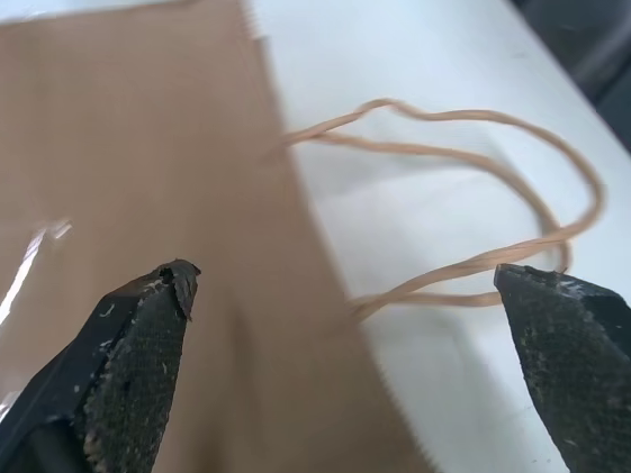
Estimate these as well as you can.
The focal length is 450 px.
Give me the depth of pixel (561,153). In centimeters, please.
Somewhere near 17.6cm.
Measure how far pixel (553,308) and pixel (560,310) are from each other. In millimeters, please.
Approximately 2mm.
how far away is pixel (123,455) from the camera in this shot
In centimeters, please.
Its depth is about 6.5cm.
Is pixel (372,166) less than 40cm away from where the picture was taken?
yes
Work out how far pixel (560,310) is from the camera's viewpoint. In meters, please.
Depth: 0.078m.
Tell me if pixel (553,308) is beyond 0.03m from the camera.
yes
